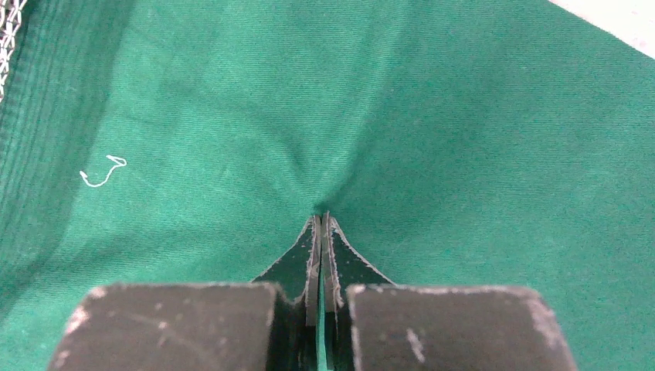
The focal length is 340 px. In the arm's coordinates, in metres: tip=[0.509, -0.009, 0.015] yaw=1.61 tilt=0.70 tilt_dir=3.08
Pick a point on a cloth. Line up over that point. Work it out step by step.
Cloth: at (442, 121)
Going straight down, the gripper lands at: (321, 222)
Error right in the picture ≈ 0.052 m
Error up in the picture ≈ 0.045 m
Picture right, in the arm's axes = (cos(yaw), sin(yaw)) = (cos(1.61), sin(1.61)) = (-0.039, 0.999)
Picture up, in the arm's axes = (-sin(yaw), cos(yaw)) = (-0.999, -0.039)
Move = error right · picture right + error up · picture up = 0.052 · (-0.039, 0.999) + 0.045 · (-0.999, -0.039) = (-0.047, 0.050) m
Goal = tip + move = (0.509, -0.009) + (-0.047, 0.050) = (0.462, 0.041) m
Distance to move = √((-0.047)² + 0.050²) = 0.069 m
Lined up before moving (within 0.02 m)? 0.069 ≥ 0.02, so no
